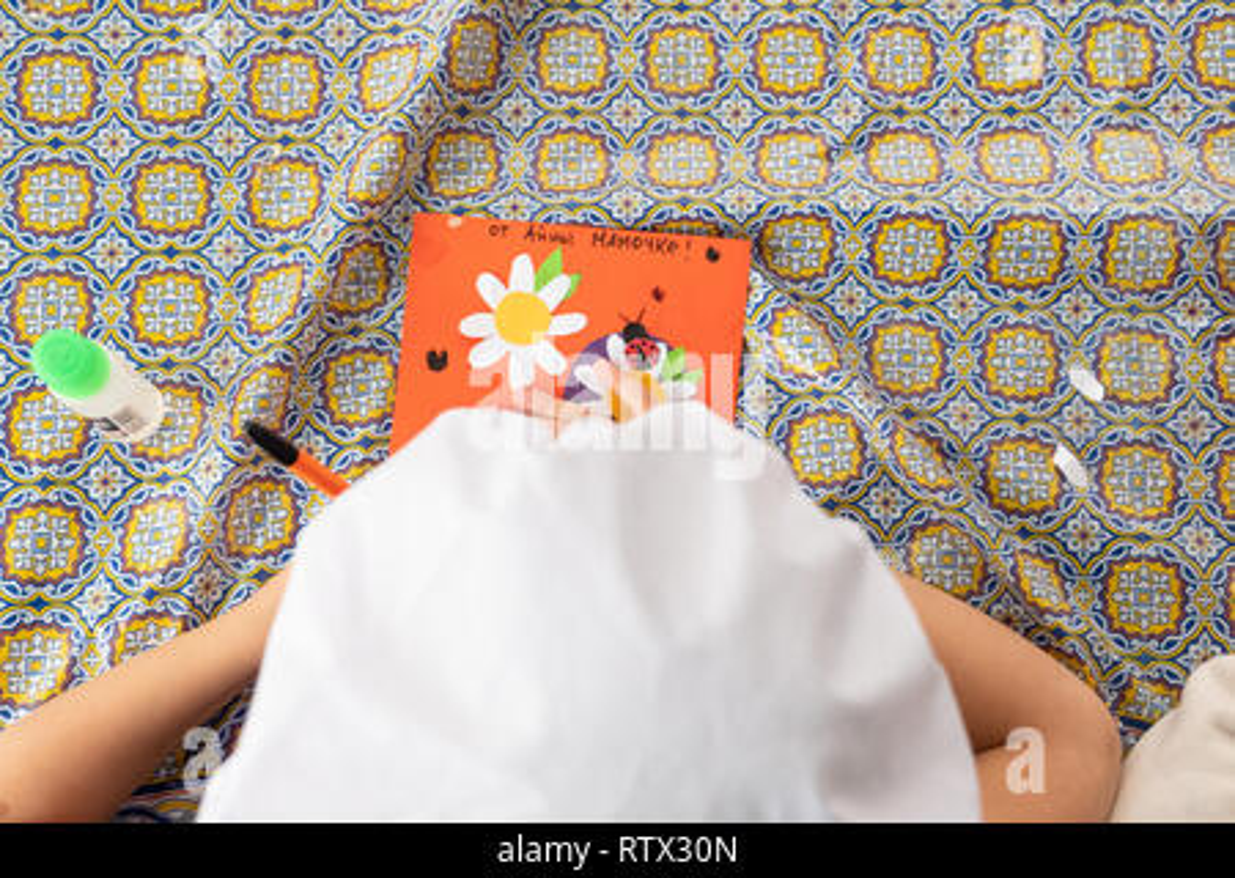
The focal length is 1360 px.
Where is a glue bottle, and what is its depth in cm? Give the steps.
Location: (97, 385)
Opposite edges: (37, 341), (157, 426)
Span in the image = √((157 − 37)² + (426 − 341)²) = 147 px
Real span ≈ 6.3 cm
Distance from the camera = focal length × real span / span in the image = 1360 × 6.3 / 147 = 58.3 cm
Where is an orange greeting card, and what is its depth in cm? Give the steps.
Location: (566, 316)
Opposite edges: (404, 322), (745, 308)
Span in the image = √((745 − 404)² + (322 − 308)²) = 341 px
Real span ≈ 15.8 cm
Distance from the camera = focal length × real span / span in the image = 1360 × 15.8 / 341 = 63.0 cm
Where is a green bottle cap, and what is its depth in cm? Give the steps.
Location: (69, 363)
Opposite edges: (37, 344), (105, 382)
Span in the image = √((105 − 37)² + (382 − 344)²) = 78 px
Real span ≈ 3.3 cm
Distance from the camera = focal length × real span / span in the image = 1360 × 3.3 / 78 = 57.5 cm
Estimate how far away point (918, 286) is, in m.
0.635
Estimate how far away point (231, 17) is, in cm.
65.1
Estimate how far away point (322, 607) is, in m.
0.373
